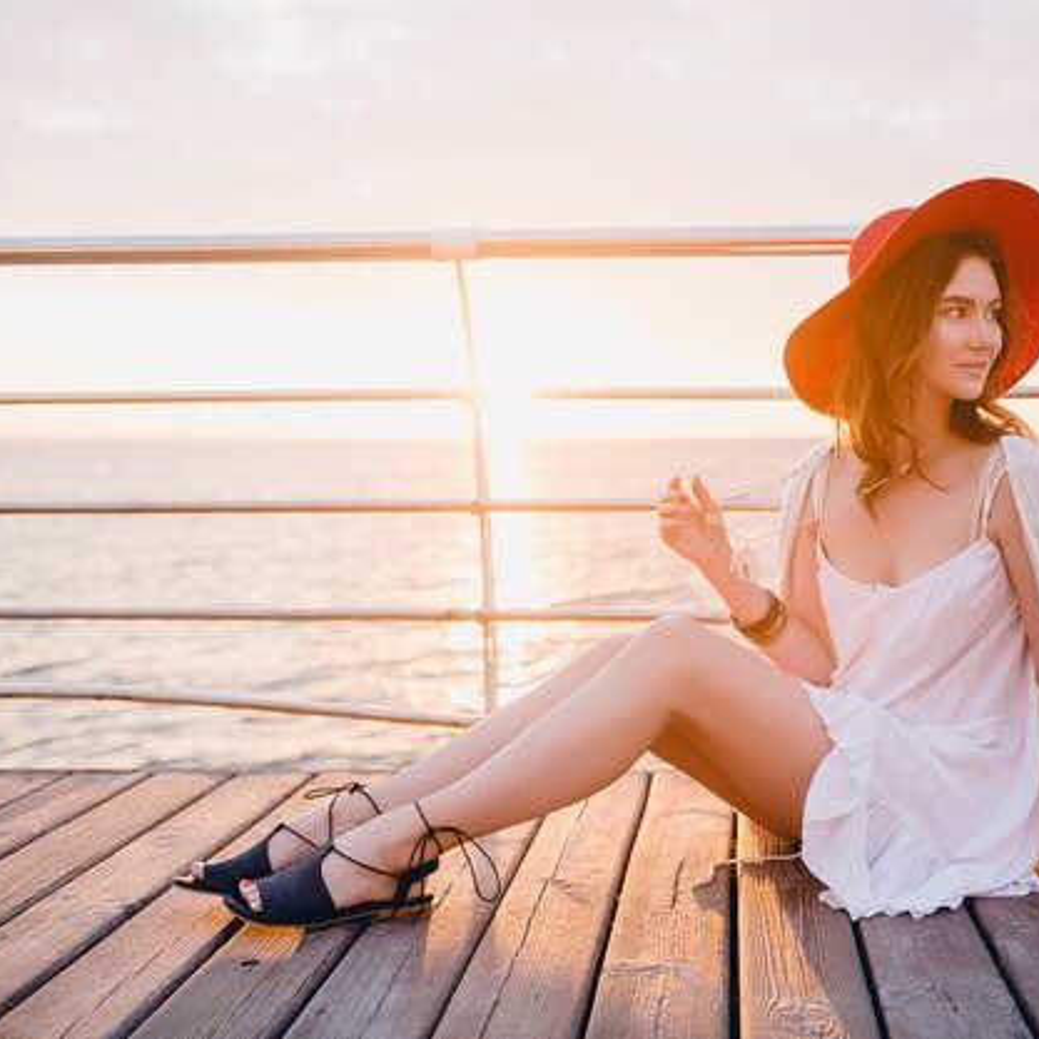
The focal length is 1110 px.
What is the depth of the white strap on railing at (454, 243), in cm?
249.4
